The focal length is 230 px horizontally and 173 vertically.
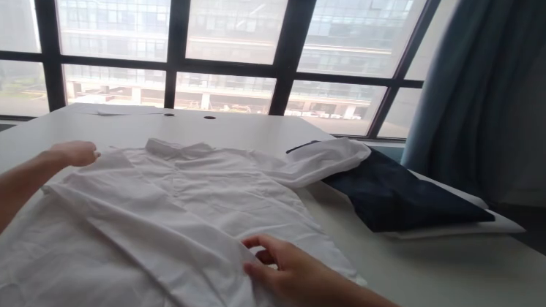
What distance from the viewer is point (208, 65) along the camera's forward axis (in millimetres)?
1436

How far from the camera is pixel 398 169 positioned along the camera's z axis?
2.290ft

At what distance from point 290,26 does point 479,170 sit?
1.945 meters

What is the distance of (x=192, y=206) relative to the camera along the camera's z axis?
1.486 ft

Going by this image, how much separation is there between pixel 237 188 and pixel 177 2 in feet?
4.912

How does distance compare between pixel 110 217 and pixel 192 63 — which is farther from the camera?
pixel 192 63

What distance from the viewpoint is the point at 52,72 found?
3.740 ft

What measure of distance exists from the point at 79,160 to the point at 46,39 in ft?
5.017

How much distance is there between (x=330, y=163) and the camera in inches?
24.71

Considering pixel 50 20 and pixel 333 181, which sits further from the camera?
pixel 50 20

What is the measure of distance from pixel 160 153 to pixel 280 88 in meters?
1.331

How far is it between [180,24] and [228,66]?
1.578ft

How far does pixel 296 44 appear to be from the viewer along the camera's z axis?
155.9 cm

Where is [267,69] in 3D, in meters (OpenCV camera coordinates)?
(-0.018, -0.781, 1.604)

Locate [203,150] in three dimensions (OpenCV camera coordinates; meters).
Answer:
(-0.198, -0.005, 0.675)

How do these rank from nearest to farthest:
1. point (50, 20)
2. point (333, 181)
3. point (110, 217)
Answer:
point (110, 217), point (333, 181), point (50, 20)

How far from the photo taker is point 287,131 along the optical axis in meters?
1.146

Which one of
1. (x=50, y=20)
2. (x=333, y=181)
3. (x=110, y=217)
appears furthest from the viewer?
(x=50, y=20)

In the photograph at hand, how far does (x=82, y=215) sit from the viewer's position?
1.132 feet

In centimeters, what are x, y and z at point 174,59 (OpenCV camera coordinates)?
(-61.6, -81.4, 132.3)

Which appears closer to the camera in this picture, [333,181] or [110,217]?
[110,217]

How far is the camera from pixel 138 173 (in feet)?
1.652

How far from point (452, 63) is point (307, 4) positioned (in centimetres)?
107.7
